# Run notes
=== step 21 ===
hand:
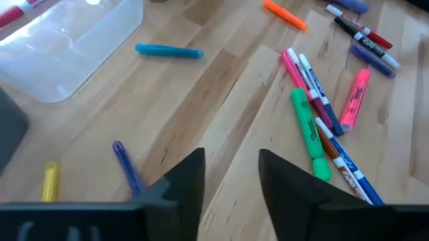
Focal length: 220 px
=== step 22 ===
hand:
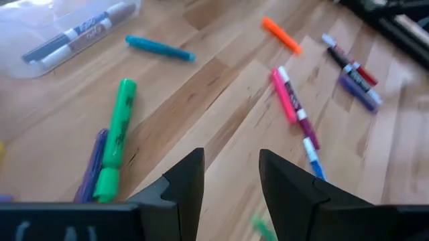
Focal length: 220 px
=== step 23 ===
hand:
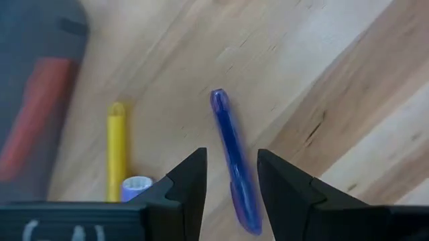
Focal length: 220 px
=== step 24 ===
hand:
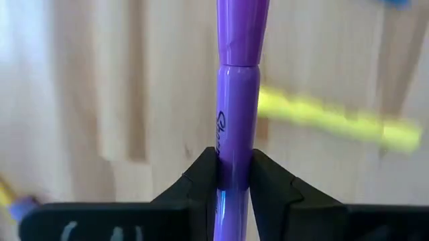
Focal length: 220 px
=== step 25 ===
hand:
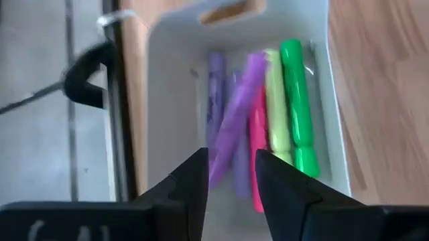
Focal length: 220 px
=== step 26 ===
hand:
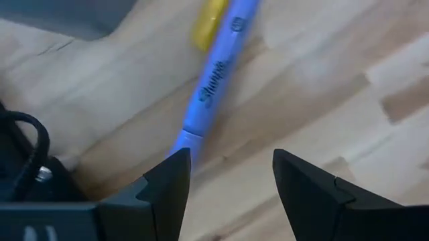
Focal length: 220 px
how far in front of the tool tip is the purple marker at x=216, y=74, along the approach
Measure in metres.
0.036 m more.
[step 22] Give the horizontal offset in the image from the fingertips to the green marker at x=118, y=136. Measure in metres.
About 0.104 m left, I think.
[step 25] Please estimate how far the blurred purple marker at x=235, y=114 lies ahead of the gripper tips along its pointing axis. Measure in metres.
0.089 m from the fingertips.
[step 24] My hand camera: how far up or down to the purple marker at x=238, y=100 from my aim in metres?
0.036 m up in the tool frame.
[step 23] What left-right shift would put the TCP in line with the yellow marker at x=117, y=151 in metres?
Roughly 0.069 m left.
